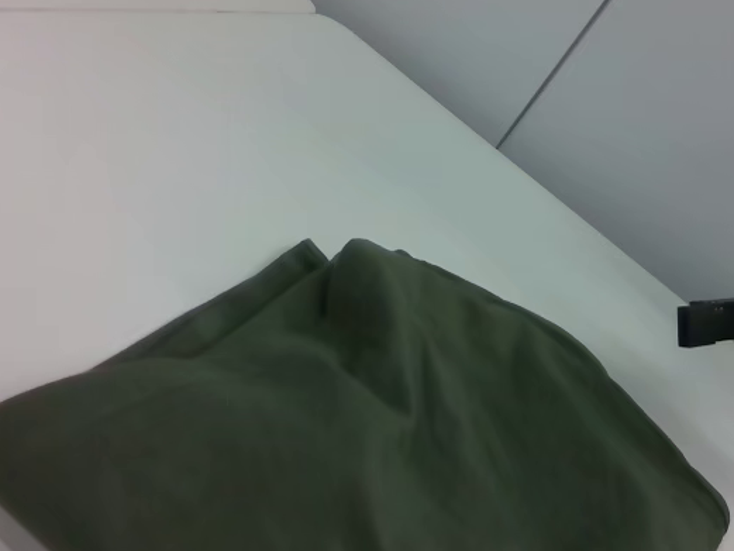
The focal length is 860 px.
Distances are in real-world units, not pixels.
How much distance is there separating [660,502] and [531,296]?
221 mm

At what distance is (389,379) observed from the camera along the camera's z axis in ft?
1.08

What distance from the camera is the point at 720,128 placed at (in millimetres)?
738

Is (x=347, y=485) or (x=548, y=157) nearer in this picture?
(x=347, y=485)

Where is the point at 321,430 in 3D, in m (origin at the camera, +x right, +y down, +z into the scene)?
(-0.015, 0.053, 0.290)

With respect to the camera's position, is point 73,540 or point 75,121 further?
point 75,121

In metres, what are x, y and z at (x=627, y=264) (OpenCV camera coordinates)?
(0.220, -0.009, 0.720)

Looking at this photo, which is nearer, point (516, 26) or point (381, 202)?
point (381, 202)

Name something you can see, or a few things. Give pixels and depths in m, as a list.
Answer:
- shirt (357, 478): 0.279 m

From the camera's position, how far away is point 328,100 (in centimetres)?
63.2

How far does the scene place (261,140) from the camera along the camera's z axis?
1.708ft

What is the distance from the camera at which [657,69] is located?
745 mm

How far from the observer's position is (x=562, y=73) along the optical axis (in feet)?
2.55

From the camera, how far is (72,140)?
41.0cm

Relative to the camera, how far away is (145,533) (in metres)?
0.24

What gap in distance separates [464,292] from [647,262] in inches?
17.45

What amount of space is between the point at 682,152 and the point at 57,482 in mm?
653
